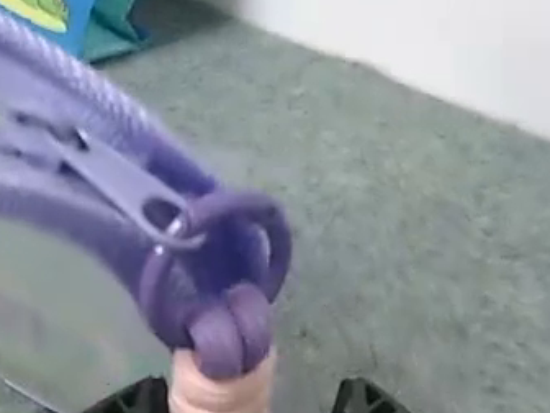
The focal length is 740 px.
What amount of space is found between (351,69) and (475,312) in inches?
8.72

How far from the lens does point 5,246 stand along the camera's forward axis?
0.35 meters

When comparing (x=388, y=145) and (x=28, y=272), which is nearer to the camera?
(x=28, y=272)

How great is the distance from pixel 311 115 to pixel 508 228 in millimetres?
138

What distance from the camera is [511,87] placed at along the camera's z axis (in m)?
0.45

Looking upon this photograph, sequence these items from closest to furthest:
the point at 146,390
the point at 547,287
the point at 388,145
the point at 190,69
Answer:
1. the point at 146,390
2. the point at 547,287
3. the point at 388,145
4. the point at 190,69

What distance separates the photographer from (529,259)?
0.36 metres

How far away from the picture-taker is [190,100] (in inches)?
18.17

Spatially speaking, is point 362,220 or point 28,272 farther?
point 362,220

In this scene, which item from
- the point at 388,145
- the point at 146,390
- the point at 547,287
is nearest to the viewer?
the point at 146,390

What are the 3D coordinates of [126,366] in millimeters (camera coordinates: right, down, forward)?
(-61, 66, 297)

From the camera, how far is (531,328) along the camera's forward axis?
32.8cm

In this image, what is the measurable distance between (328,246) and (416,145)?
10.8 centimetres

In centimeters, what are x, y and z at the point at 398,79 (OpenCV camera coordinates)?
(8.1, -8.3, 49.6)

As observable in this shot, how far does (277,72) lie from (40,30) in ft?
0.52

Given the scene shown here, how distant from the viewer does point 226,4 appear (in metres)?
0.56

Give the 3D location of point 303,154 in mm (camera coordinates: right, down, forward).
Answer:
(16, -29, 422)

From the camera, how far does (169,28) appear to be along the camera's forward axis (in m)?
0.54

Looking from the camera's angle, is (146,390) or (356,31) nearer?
(146,390)

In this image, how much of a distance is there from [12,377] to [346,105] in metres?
0.27

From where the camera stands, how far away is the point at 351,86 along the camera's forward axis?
0.49 metres

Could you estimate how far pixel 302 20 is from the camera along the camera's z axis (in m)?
0.53

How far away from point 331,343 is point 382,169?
0.440ft
